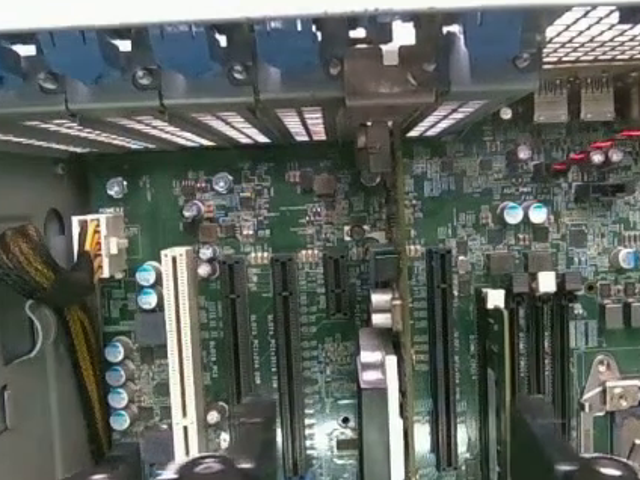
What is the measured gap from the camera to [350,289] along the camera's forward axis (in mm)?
241

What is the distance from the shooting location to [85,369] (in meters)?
0.234

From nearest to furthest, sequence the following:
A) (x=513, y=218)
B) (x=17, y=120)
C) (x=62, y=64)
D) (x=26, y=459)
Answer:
(x=62, y=64) < (x=17, y=120) < (x=26, y=459) < (x=513, y=218)

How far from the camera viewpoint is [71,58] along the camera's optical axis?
118mm

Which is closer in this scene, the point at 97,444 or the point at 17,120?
the point at 17,120

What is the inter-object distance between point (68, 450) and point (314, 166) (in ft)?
0.467

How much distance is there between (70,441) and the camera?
231 millimetres

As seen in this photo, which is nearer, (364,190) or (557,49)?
(557,49)

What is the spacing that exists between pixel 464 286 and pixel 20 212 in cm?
16.4

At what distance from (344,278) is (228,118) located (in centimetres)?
9.6

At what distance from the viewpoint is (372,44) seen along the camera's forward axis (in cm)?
12.8

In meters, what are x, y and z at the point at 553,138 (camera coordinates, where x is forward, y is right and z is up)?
(0.232, 0.094, 0.041)

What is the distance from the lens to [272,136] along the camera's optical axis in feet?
0.683

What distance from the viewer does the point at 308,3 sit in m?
0.087

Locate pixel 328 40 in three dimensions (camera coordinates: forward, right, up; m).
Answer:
(0.126, 0.002, 0.043)

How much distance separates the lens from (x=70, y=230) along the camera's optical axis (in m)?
0.236

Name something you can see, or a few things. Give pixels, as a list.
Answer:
- gpu [382,360]
